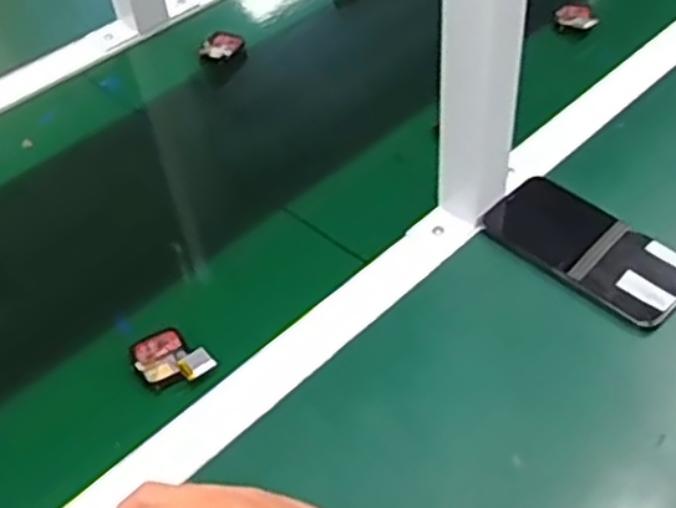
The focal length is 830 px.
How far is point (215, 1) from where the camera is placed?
2.927ft

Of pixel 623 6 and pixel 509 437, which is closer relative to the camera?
pixel 509 437

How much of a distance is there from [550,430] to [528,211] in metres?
0.185

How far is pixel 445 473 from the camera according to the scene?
50.5 cm

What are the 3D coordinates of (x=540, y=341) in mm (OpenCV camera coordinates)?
(137, 59, 549)

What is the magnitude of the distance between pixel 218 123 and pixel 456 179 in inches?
12.28

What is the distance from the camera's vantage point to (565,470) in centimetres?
49.8

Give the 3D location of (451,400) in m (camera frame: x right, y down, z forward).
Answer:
(0.074, 0.095, 0.528)

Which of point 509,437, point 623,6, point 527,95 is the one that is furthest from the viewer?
point 623,6

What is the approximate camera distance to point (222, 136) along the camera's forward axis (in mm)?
854

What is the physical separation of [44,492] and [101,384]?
0.077 m

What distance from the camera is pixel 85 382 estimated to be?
56.5 cm

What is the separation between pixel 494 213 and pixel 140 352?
0.282 m

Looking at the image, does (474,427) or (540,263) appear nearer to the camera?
(474,427)

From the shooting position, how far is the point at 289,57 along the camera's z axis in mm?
766

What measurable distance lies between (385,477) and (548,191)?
269 millimetres

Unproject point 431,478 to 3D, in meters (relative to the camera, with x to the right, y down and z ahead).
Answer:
(0.058, 0.140, 0.503)

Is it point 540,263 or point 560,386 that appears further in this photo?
point 540,263

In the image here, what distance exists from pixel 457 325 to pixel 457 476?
0.108 metres

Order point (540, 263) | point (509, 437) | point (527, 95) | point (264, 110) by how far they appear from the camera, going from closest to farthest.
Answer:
point (509, 437)
point (540, 263)
point (264, 110)
point (527, 95)

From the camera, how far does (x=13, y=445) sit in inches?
21.30

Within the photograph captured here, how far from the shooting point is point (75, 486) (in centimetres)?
53.0

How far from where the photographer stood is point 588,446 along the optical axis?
0.505 metres
